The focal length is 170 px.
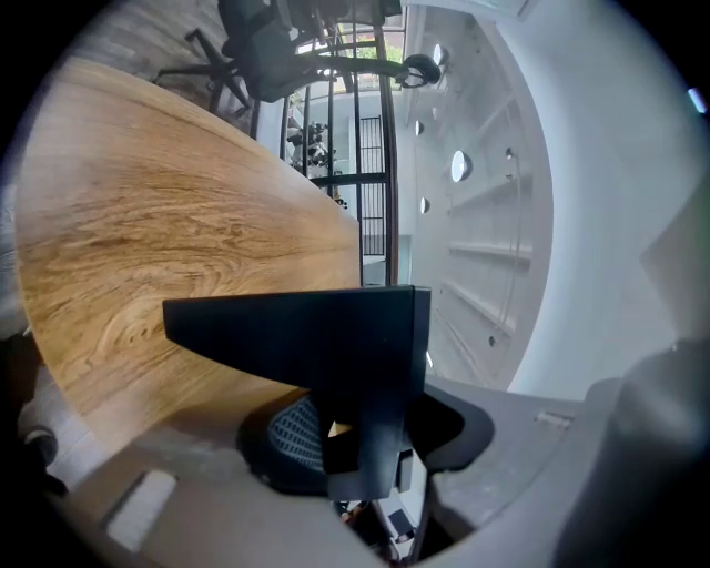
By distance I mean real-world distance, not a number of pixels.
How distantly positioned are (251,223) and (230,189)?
4.3cm

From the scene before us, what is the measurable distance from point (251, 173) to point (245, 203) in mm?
37

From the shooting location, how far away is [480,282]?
3.60m

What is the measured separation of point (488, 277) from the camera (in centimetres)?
329.8

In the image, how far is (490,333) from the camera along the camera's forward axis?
2.91 meters

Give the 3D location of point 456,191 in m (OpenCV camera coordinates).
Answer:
(2.885, -2.785, 4.154)

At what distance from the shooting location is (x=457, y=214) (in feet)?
14.60

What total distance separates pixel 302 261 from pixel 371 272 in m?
5.82

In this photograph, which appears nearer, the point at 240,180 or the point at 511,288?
the point at 240,180

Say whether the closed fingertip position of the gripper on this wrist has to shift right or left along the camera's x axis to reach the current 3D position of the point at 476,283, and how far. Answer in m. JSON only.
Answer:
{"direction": "right", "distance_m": 3.013}

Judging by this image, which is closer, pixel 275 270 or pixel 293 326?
pixel 293 326

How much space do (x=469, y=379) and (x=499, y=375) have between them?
1.12 m

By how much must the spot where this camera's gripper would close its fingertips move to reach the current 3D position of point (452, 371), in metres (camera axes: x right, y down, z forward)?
(2.750, 2.461, 4.159)

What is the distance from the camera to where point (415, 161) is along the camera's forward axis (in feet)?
14.21

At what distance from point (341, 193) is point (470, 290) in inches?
180.58

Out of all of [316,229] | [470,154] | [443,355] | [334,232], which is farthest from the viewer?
[443,355]

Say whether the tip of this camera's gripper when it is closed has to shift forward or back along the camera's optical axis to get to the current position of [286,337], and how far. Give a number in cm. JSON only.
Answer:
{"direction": "back", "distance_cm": 4.6}

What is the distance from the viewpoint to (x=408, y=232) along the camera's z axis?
5.42 m

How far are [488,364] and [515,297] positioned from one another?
1508 millimetres

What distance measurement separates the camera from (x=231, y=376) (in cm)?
13.1

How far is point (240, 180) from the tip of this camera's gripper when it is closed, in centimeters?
20.7

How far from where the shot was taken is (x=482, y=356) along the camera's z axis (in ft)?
10.16

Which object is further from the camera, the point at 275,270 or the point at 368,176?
the point at 368,176

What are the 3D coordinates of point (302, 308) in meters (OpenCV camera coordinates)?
(-0.021, 0.009, 0.062)

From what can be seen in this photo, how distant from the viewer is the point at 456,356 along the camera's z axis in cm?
418.8

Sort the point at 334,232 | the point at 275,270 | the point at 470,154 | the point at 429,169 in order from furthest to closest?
the point at 429,169, the point at 470,154, the point at 334,232, the point at 275,270

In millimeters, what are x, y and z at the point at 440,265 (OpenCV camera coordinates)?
(2847, -696, 5432)
